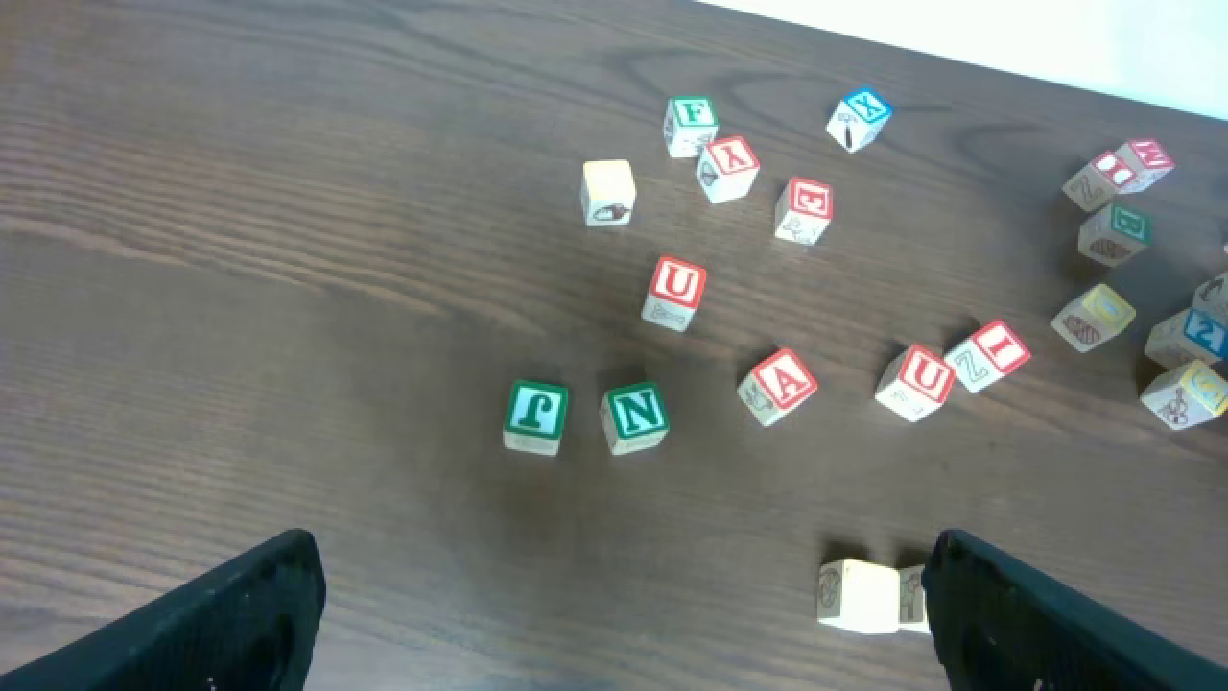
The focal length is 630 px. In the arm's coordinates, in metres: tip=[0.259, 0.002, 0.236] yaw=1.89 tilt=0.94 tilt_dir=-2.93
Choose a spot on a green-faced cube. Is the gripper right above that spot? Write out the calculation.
Green-faced cube: pixel (534, 421)
Spot straight below the gripper: (543, 634)
Error right in the image ~ -0.012 m
Error up in the image ~ 0.100 m
Image right, in the arm's axes = (cos(yaw), sin(yaw)) = (cos(1.89), sin(1.89)) = (-0.314, 0.949)
Image up, in the arm's axes = (-sin(yaw), cos(yaw)) = (-0.949, -0.314)
Move = error right * image right + error up * image up = -0.012 * (-0.314, 0.949) + 0.100 * (-0.949, -0.314) = (-0.091, -0.043) m
Goal = tip + move = (0.259, 0.002) + (-0.091, -0.043) = (0.168, -0.041) m
Length of the move = sqrt((-0.091)**2 + (-0.043)**2) = 0.101 m
Lined up (within 0.02 m)? 0.101 >= 0.02, so no
